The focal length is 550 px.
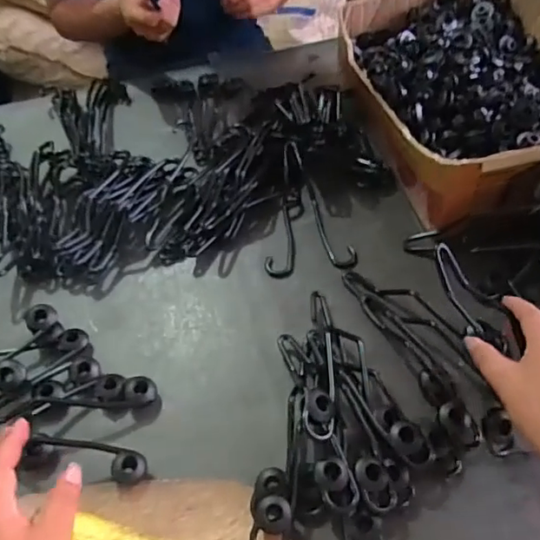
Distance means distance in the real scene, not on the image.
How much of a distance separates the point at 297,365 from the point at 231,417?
3.60 inches

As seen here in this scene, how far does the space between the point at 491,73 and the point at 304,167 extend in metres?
0.27

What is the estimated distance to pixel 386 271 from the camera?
694 mm

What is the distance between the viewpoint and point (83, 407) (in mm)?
621

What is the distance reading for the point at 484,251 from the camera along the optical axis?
2.186 ft

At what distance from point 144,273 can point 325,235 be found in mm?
245

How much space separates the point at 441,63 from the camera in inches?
27.98

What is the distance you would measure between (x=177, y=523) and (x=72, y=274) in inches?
14.01

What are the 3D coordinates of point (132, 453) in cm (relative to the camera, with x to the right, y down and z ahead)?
(-13.8, 18.5, 55.7)

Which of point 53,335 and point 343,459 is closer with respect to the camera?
point 343,459

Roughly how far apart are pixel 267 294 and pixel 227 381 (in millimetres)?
123

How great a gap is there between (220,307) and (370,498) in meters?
0.29

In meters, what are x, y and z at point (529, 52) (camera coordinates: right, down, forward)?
(0.390, -0.326, 0.830)

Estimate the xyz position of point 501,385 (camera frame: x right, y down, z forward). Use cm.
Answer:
(20.0, 10.0, 47.3)

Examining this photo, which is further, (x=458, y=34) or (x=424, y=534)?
(x=458, y=34)

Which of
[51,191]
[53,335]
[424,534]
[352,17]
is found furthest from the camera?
[352,17]

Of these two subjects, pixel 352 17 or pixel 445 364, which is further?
pixel 352 17

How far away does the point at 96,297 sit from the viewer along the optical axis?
719 millimetres

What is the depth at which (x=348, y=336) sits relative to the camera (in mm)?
620

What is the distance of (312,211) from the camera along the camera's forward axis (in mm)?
771

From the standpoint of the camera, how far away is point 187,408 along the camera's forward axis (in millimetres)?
610

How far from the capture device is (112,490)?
54.8cm

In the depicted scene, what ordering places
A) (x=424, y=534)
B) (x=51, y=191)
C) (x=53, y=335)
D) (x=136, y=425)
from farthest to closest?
(x=51, y=191), (x=53, y=335), (x=136, y=425), (x=424, y=534)
